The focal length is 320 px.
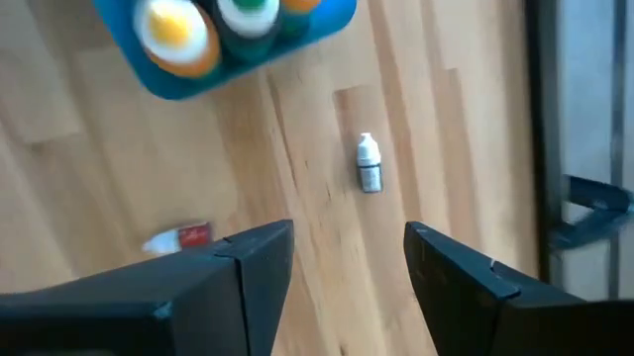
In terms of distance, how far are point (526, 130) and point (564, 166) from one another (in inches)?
2.07

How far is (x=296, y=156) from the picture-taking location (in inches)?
10.07

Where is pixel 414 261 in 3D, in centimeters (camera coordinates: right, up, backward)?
(2.7, -2.5, -9.6)

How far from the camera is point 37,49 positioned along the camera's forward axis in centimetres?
20.0

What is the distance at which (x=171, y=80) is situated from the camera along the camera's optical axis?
0.553 feet

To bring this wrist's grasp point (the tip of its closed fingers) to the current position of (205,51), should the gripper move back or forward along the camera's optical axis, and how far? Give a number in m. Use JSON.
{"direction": "forward", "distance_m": 0.033}

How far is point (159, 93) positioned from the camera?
0.167 metres

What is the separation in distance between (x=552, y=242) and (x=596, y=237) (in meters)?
0.035

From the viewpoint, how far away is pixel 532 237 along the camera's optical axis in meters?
0.336

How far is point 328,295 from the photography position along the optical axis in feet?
0.956

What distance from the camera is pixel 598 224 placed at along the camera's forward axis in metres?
0.304

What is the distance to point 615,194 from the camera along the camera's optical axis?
319 millimetres

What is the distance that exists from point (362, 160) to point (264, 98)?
8.9 cm

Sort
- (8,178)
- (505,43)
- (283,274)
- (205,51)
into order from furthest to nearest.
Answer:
(505,43)
(8,178)
(205,51)
(283,274)

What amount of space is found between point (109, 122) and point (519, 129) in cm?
34.4

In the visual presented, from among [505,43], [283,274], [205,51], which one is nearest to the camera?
[283,274]

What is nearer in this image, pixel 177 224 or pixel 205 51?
pixel 205 51

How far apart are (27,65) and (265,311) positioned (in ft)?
0.784

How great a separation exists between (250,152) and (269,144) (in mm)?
16

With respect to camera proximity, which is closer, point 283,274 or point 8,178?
point 283,274

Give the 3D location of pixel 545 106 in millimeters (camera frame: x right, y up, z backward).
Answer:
(201, 64, -286)

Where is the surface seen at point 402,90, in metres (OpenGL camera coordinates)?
(0.066, 0.072, -0.265)

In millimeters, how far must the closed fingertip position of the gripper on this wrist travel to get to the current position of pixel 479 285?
50

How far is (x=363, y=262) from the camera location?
0.959 feet

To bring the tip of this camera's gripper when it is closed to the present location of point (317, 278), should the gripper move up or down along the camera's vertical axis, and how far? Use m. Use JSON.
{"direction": "down", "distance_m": 0.071}

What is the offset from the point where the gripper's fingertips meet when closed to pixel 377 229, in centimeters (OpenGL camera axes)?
(3.9, -2.9, -17.9)
